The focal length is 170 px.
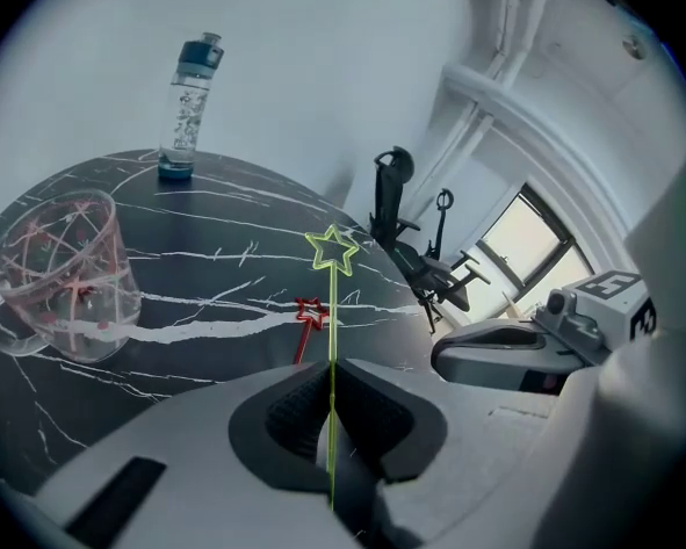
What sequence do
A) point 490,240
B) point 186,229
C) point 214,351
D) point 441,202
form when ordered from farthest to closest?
point 490,240, point 441,202, point 186,229, point 214,351

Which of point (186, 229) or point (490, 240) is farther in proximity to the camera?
point (490, 240)

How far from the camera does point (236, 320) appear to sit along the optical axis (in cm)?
13.9

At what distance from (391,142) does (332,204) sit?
1.22 meters

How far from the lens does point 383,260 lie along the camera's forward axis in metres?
0.40

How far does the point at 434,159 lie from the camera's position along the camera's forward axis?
1.41 m

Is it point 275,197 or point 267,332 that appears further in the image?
point 275,197

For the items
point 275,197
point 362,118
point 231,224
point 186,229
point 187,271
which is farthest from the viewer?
point 362,118

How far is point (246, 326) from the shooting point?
141 mm

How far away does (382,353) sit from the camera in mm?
200

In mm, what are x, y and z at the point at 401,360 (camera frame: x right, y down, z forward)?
(75, 110, 207)

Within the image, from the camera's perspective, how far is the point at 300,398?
0.07m

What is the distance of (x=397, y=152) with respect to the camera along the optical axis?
80.9 centimetres

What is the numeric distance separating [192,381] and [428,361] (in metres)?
0.28

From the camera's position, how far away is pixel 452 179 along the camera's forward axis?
4.690 feet

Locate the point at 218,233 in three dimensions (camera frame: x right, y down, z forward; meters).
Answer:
(-0.163, -0.054, 0.196)

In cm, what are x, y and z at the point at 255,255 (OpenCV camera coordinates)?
(-11.0, -2.3, 20.6)

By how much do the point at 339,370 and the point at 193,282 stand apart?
15.6cm

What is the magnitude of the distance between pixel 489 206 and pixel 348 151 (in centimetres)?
151.9

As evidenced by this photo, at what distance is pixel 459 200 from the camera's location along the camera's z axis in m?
1.56

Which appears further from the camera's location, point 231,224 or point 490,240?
point 490,240

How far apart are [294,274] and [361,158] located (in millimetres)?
1270

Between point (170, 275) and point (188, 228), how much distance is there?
3.29 inches
